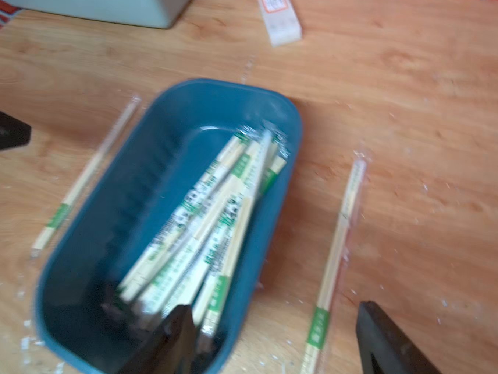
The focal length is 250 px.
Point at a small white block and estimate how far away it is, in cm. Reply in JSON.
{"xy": [281, 21], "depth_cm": 38.5}
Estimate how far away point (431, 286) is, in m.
0.218
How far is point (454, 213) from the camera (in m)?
0.242
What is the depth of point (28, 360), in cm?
22.7
